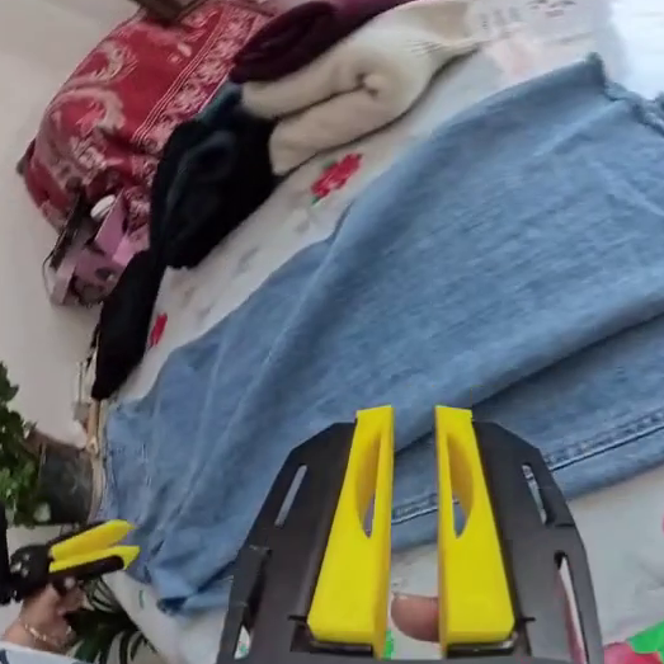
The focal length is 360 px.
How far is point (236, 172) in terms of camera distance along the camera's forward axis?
0.540 meters

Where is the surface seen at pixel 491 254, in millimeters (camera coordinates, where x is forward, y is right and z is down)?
(240, 111, -59)

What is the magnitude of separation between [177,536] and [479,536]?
15.33 inches

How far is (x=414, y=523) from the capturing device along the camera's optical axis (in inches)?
7.35

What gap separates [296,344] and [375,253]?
101mm

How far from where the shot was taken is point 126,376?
0.810 meters

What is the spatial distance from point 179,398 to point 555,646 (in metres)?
0.486

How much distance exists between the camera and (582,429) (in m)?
0.160

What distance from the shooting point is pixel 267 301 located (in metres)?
0.398

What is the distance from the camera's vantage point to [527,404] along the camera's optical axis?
18.6cm

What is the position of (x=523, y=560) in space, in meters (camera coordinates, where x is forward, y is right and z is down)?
(0.054, 0.038, 0.045)

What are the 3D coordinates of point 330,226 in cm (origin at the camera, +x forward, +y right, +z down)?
(42.1, -0.3, -12.4)

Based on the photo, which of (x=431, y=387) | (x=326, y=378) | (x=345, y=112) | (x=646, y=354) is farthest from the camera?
(x=345, y=112)

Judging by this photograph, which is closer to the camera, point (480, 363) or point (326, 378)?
point (480, 363)

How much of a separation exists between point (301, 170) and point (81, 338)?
3.732ft

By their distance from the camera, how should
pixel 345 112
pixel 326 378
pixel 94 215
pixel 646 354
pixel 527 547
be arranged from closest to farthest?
pixel 527 547
pixel 646 354
pixel 326 378
pixel 345 112
pixel 94 215

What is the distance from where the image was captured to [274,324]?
37.6 centimetres

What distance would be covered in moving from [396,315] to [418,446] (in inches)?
3.96

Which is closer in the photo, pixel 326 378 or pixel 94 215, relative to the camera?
pixel 326 378

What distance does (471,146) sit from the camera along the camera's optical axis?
0.288 meters

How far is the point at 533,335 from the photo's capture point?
0.193 meters

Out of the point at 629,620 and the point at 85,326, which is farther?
the point at 85,326

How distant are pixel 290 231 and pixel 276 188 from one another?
0.496 ft
